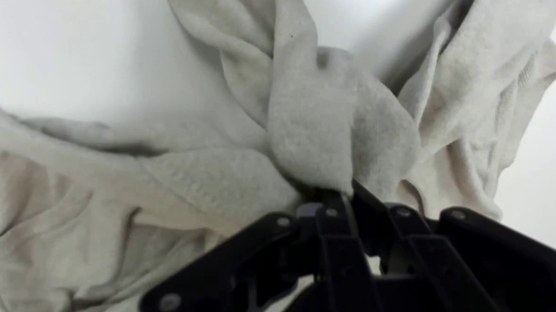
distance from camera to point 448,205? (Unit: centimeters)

The camera is 37.8 cm from point 448,205.

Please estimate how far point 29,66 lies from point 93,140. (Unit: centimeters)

Around 7.3 cm.

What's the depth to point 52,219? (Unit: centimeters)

It's 29.4 cm away.

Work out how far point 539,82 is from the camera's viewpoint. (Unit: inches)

14.8 in.

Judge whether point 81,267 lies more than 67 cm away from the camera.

no

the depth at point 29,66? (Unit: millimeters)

Approximately 264 mm.

